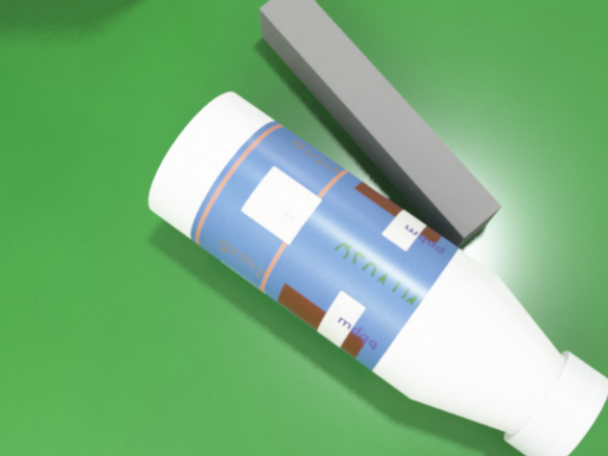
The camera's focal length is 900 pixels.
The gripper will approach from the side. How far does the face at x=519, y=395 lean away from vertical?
Roughly 63°

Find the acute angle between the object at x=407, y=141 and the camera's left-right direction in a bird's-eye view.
Roughly 50°

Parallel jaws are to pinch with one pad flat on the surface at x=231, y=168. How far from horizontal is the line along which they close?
Roughly 85°

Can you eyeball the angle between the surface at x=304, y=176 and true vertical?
Roughly 66°

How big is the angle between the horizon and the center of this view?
Roughly 77°

